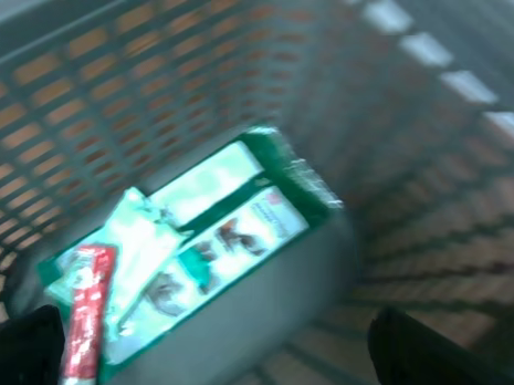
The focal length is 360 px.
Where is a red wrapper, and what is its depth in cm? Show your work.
Position in the image: (94, 276)
Opposite edges: (71, 320), (103, 324)
Span in pixels = √((103 - 71)² + (324 - 320)²) = 32 px
Real span ≈ 3.0 cm
Depth = focal length × real span / span in pixels = 360 × 3.0 / 32 = 33.8 cm
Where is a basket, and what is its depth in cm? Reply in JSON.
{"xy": [67, 100], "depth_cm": 27.3}
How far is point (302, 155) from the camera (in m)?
0.424
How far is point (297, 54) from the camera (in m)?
0.341
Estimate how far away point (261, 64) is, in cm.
37.6
